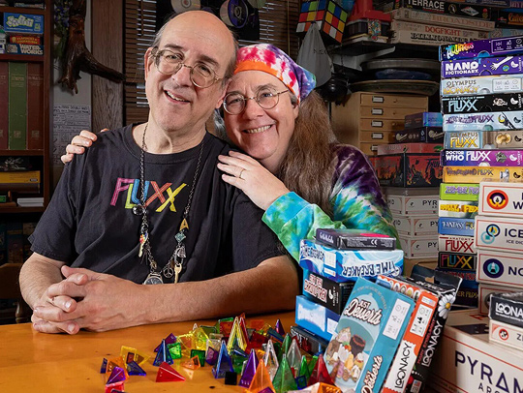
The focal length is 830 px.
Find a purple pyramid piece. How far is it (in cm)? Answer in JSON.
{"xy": [249, 370], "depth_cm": 103.2}
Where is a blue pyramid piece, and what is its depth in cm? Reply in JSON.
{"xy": [223, 363], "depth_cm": 106.2}
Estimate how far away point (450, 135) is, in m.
1.263
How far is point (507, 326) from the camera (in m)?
0.955
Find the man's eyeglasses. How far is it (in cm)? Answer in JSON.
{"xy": [176, 64], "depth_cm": 151.5}
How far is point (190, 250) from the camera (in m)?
1.495
